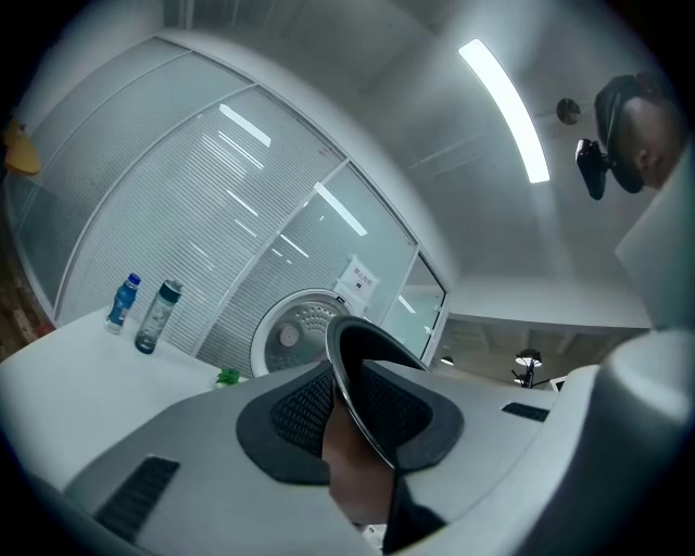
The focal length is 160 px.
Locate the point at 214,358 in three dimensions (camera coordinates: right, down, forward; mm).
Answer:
(-762, 454, 748)

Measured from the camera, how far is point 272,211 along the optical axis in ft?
3.07

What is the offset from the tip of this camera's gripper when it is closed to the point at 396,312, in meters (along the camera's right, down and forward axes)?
(0.518, 0.276, 1.538)

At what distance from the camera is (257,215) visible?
0.89 m

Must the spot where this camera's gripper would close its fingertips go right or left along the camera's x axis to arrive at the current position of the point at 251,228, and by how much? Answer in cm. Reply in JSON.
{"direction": "left", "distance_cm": 57.0}

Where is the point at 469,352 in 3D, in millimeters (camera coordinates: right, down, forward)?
(3993, 2328, 4342)

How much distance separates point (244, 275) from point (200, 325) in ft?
1.26

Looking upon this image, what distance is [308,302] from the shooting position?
0.34 meters

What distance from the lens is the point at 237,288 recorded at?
33.03 inches

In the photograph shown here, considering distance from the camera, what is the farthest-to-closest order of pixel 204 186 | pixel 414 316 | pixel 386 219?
1. pixel 414 316
2. pixel 386 219
3. pixel 204 186

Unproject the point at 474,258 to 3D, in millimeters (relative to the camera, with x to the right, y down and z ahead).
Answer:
(2033, -345, 2223)

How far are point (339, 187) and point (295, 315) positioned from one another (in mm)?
1189

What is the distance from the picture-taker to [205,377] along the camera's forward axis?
438mm

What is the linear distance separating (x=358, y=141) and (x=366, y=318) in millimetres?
1652

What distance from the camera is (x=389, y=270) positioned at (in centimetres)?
145.7

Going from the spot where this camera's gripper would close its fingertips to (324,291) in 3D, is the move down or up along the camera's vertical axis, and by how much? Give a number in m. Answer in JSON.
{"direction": "up", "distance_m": 0.029}

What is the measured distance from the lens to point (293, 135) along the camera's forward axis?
0.99m

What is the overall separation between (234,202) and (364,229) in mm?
958

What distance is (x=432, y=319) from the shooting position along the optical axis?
1.98 metres

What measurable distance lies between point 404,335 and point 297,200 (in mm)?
1679

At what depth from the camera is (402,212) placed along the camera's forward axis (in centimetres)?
156.3

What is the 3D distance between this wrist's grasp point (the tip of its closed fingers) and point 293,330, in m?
0.24

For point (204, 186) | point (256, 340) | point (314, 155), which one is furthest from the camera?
point (314, 155)

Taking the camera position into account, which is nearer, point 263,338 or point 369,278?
point 263,338

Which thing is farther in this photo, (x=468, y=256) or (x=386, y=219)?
(x=468, y=256)

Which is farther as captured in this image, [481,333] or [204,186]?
[481,333]

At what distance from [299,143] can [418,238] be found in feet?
4.72
